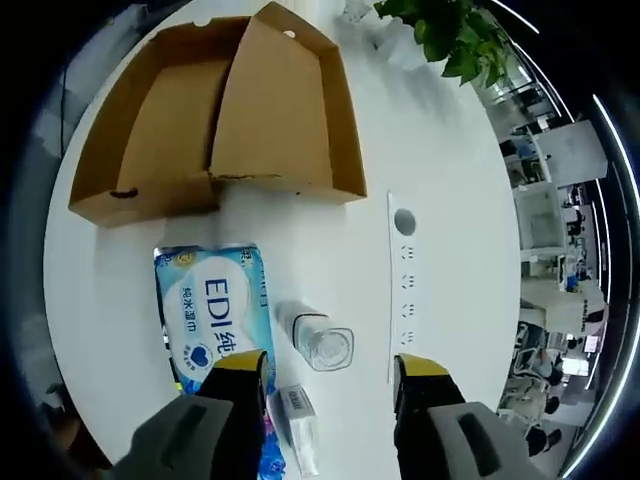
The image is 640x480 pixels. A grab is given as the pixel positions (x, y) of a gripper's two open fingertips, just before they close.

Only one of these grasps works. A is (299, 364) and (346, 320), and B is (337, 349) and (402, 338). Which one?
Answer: A

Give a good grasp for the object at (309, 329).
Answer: [[265, 334], [359, 337]]

